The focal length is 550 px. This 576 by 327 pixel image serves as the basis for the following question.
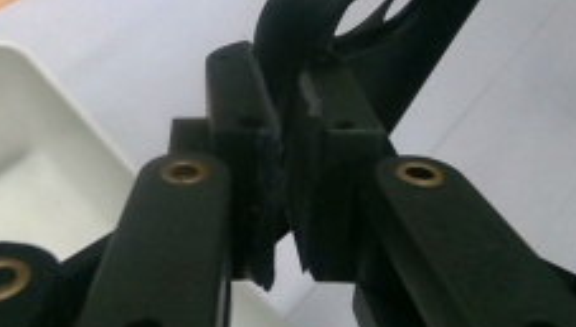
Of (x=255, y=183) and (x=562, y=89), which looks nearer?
(x=255, y=183)

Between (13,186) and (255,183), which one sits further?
(13,186)

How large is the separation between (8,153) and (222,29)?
0.185 meters

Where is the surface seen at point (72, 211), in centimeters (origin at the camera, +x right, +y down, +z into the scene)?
(-13.0, 2.9, 32.0)

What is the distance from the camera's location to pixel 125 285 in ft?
0.194

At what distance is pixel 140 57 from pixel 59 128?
0.389ft

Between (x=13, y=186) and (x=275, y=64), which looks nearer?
(x=275, y=64)

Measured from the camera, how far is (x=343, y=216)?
93mm

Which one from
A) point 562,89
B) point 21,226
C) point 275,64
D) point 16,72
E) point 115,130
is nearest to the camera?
point 275,64

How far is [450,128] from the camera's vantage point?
0.423 m

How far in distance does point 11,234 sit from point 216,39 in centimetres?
20.5

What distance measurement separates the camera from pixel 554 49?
492 mm

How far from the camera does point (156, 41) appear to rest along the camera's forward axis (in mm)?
401

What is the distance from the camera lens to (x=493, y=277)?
6.3 cm

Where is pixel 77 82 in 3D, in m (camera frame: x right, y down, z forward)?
(-0.147, -0.056, 0.369)

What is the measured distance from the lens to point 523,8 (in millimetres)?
510

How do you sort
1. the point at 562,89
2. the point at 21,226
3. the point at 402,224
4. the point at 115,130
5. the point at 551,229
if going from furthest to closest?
the point at 562,89 → the point at 551,229 → the point at 115,130 → the point at 21,226 → the point at 402,224

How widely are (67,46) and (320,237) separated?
346 millimetres

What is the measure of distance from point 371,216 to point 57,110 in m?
0.235

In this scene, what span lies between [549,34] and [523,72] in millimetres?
60

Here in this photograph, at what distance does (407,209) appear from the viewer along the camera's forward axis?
75 millimetres

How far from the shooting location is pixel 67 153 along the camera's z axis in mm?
308

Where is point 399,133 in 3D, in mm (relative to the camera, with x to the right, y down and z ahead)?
(79, -23, 409)
